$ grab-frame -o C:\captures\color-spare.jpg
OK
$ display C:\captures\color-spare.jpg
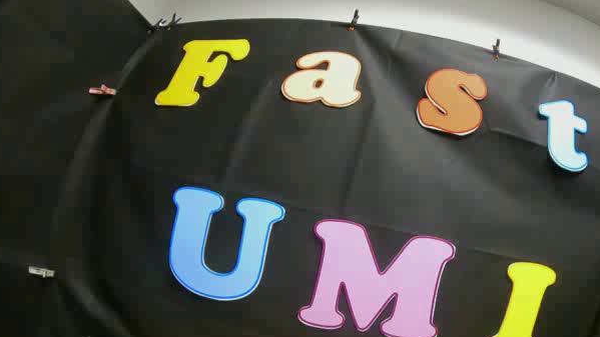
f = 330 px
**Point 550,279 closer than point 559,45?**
yes

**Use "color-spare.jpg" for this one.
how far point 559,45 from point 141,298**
About 1.92 m apart.

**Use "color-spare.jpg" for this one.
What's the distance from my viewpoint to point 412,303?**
Depth: 0.69 m.

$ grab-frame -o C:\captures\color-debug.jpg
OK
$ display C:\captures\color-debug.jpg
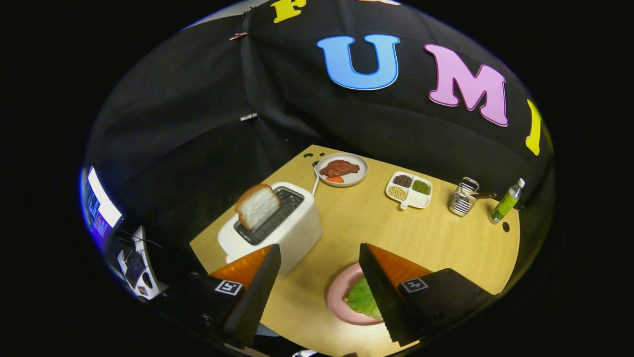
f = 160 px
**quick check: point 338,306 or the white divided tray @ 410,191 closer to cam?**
Point 338,306.

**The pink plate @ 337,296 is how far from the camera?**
Somewhere near 0.28 m.

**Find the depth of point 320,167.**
0.66 m or so.

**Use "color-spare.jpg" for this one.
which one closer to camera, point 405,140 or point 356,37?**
I'd say point 405,140.

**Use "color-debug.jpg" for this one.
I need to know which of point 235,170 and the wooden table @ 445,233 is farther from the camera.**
My answer is point 235,170.

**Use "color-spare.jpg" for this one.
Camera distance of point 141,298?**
0.85 m or so.

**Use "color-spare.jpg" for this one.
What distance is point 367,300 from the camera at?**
Depth: 0.71 m.

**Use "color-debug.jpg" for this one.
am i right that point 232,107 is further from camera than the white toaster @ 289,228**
yes

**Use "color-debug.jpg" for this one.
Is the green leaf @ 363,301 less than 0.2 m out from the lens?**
no

